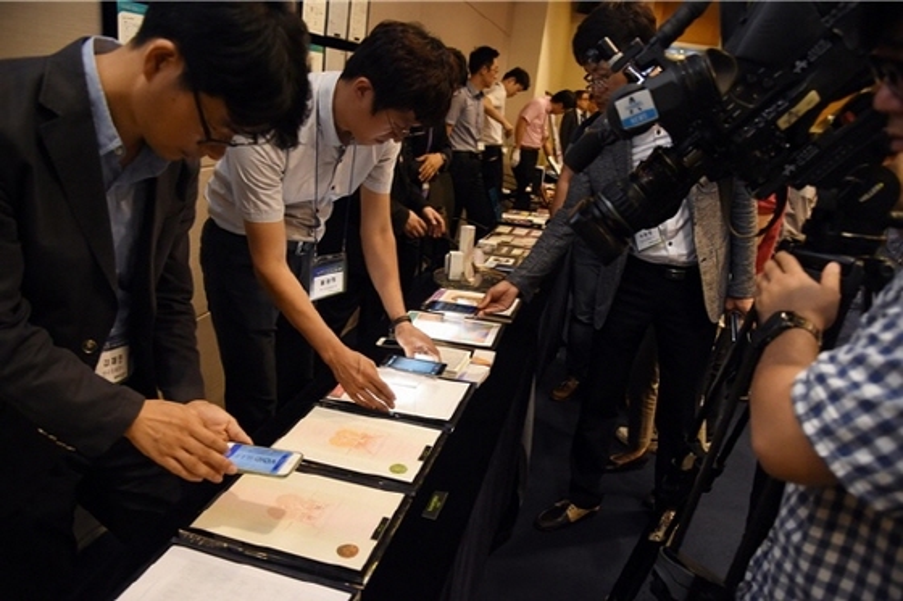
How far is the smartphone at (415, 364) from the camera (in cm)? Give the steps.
Opposite edges: (386, 362), (445, 369)
Physical size across the view ≈ 13.0 cm
Size in pixels = √((445 − 386)² + (369 − 362)²) = 59 px
Focal length ≈ 630 px
Depth = focal length × physical size / size in pixels = 630 × 13.0 / 59 = 138.8 cm
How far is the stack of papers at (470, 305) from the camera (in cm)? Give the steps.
Opposite edges: (427, 299), (516, 312)
Physical size across the view ≈ 27.5 cm
Size in pixels = √((516 − 427)² + (312 − 299)²) = 90 px
Depth = focal length × physical size / size in pixels = 630 × 27.5 / 90 = 192.5 cm
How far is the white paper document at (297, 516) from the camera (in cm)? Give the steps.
Opposite edges: (190, 527), (403, 496)
Physical size across the view ≈ 30.5 cm
Size in pixels = √((403 − 190)² + (527 − 496)²) = 215 px
Depth = focal length × physical size / size in pixels = 630 × 30.5 / 215 = 89.4 cm
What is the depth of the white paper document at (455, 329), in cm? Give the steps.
Opposite edges: (412, 323), (498, 335)
Physical size across the view ≈ 23.3 cm
Size in pixels = √((498 − 412)² + (335 − 323)²) = 87 px
Depth = focal length × physical size / size in pixels = 630 × 23.3 / 87 = 168.7 cm
